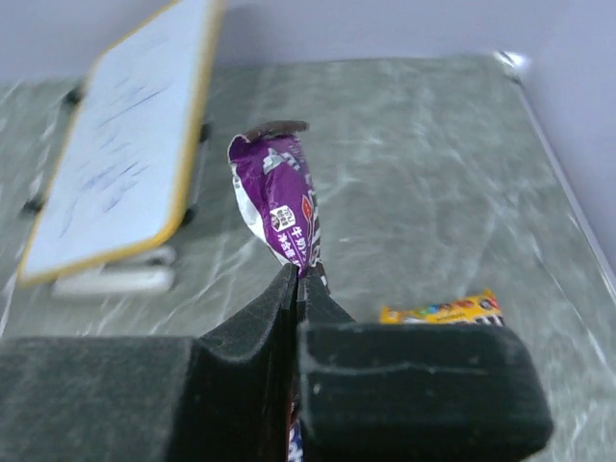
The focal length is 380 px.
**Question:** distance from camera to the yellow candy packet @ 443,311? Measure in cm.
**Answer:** 34.5 cm

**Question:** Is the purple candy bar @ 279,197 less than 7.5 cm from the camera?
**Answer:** no

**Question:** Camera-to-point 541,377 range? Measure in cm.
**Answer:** 34.1 cm

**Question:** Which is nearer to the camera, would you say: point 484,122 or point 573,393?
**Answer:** point 573,393

